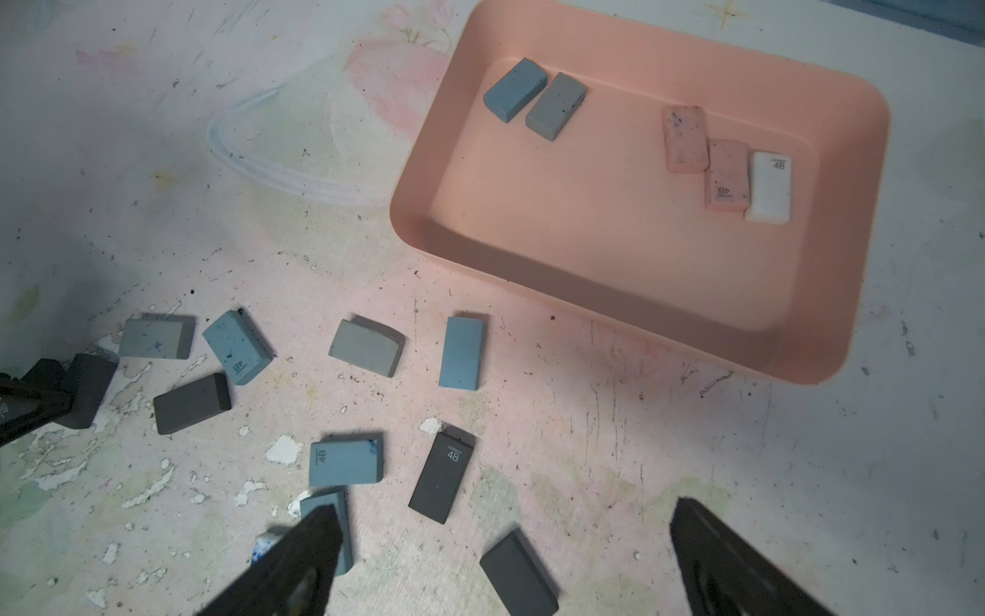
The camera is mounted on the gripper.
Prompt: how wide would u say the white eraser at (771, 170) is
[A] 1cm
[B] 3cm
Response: B

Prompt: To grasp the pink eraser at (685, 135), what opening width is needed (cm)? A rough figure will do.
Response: 3cm

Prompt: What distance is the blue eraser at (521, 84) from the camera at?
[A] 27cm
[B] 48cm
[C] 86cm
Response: A

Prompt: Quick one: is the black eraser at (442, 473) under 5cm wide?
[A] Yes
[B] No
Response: A

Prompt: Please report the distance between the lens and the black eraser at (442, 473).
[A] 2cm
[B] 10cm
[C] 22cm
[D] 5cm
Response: C

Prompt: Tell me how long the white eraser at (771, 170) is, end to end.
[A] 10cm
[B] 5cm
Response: B

